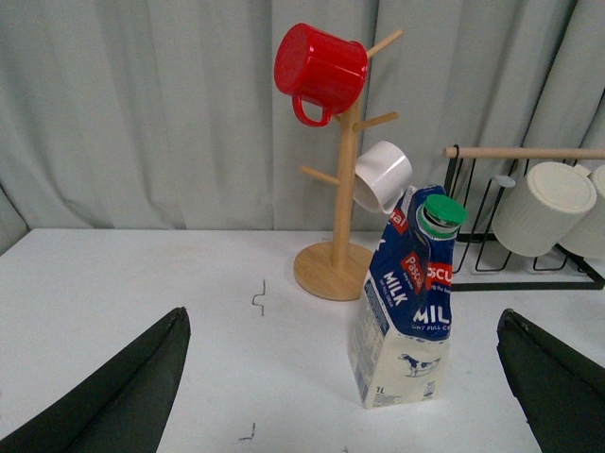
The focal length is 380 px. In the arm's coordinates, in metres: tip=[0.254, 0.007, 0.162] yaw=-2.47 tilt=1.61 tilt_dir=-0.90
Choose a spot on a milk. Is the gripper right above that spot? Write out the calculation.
Milk: pixel (406, 312)
Spot straight below the gripper: below the picture
Offset right in the picture ~ 0.080 m
Offset up in the picture ~ 0.157 m
Picture right, in the arm's axes = (cos(yaw), sin(yaw)) = (cos(-2.47), sin(-2.47)) = (-0.783, -0.622)
Picture up, in the arm's axes = (-sin(yaw), cos(yaw)) = (0.622, -0.783)
Move = offset right * picture right + offset up * picture up = 0.080 * (-0.783, -0.622) + 0.157 * (0.622, -0.783) = (0.035, -0.173) m
New position = tip + move = (0.254, 0.007) + (0.035, -0.173) = (0.289, -0.166) m
Length of the move = sqrt(0.035**2 + (-0.173)**2) = 0.177 m
Lined up (within 0.02 m)? 0.177 >= 0.02, so no
